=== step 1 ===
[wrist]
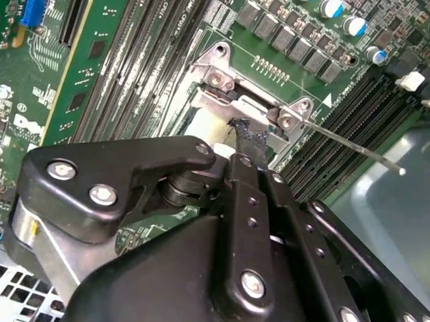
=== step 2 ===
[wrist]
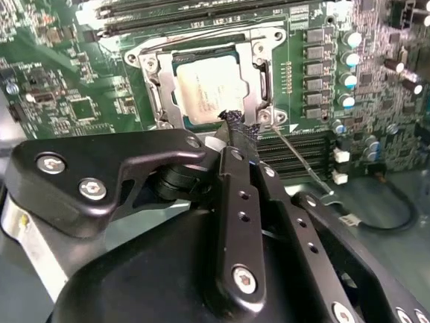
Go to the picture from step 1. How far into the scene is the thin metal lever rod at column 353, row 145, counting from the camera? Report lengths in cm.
12.3 cm
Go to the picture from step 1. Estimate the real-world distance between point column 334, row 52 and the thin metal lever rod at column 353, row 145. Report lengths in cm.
5.5 cm
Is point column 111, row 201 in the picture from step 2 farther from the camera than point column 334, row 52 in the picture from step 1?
no
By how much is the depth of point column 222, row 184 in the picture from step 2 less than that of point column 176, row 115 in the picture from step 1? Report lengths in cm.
7.3 cm
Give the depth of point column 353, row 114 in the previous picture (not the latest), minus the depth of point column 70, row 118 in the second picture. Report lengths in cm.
-4.7 cm
